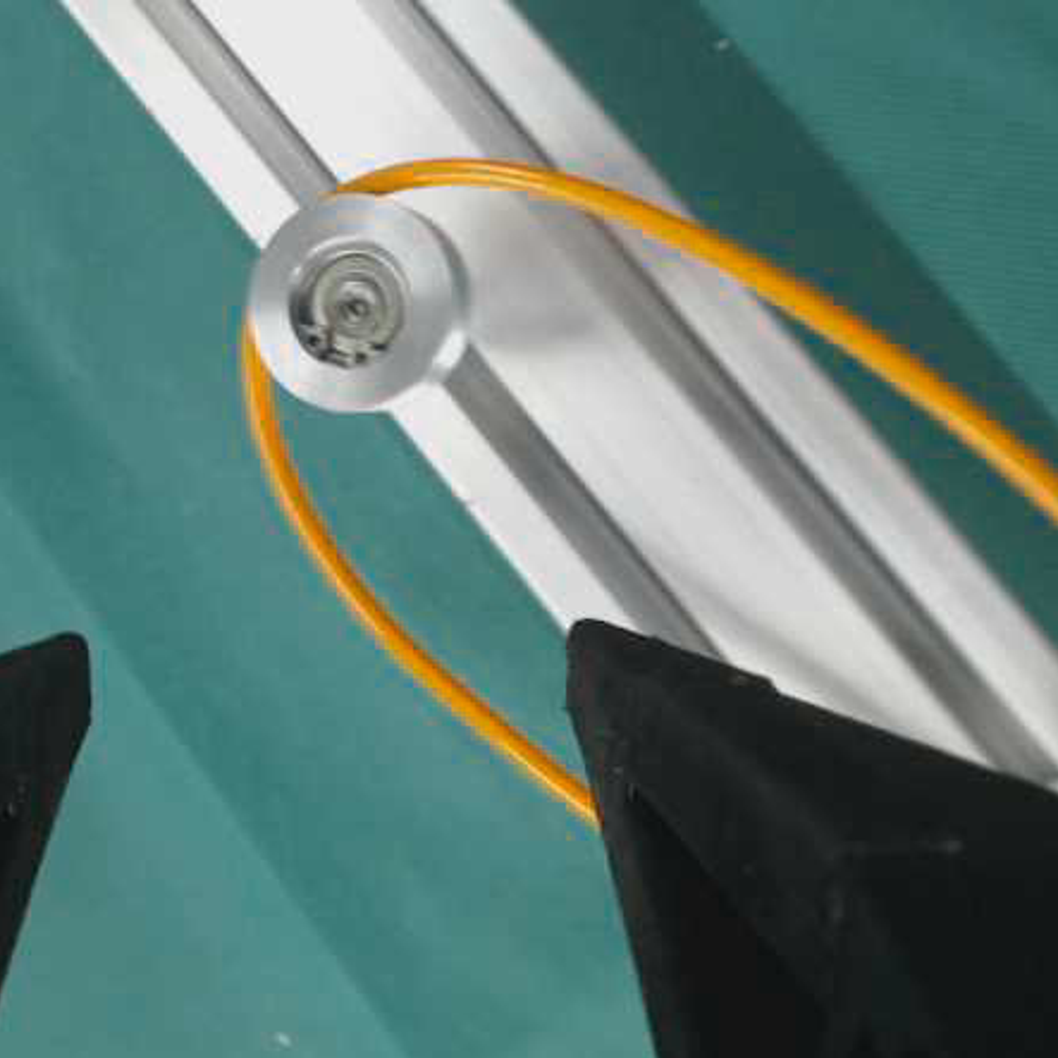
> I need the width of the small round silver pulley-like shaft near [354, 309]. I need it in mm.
32
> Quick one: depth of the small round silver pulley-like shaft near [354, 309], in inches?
9.3
